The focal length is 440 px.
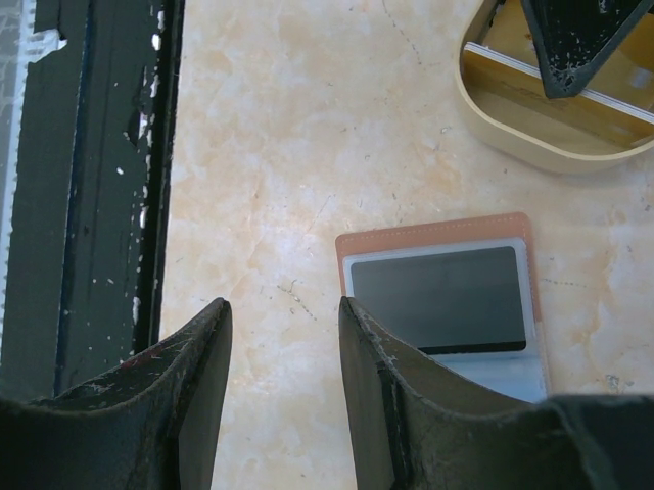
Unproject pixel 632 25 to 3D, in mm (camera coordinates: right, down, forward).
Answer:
(105, -76, 159)

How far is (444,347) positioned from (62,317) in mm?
262

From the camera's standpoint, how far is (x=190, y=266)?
0.29 metres

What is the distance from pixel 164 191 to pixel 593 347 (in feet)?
0.89

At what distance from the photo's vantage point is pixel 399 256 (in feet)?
0.80

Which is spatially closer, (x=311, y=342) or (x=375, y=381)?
(x=375, y=381)

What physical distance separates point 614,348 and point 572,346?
19 millimetres

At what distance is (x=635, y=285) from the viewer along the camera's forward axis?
23.1cm

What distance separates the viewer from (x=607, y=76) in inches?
8.89

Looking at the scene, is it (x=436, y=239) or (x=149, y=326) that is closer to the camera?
(x=436, y=239)

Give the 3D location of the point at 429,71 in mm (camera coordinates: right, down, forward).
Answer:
(59, -101, 261)

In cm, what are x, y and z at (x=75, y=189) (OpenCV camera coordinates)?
(-18.4, -4.1, 31.0)

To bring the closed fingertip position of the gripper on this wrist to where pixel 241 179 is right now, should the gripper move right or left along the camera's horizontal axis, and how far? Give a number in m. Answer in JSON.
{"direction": "left", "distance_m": 0.042}

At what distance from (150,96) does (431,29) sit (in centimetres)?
19.1

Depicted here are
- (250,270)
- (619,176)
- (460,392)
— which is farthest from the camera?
(250,270)

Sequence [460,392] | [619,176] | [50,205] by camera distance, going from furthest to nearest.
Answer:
[50,205] → [619,176] → [460,392]

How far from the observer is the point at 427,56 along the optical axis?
0.859ft

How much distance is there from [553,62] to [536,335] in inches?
5.34

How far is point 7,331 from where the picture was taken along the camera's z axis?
1.032 ft

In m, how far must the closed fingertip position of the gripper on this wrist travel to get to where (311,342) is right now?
0.12

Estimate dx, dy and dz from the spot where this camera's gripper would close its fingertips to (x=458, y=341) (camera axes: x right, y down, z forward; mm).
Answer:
(83, 29, 89)

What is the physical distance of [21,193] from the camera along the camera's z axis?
319 millimetres

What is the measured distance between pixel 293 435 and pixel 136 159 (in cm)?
21.3

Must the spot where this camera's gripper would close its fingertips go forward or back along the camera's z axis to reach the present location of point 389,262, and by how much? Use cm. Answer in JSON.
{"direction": "forward", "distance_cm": 9.8}

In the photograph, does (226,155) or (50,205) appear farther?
(50,205)

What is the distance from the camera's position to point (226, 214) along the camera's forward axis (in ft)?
0.94

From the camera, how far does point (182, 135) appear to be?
0.30 meters
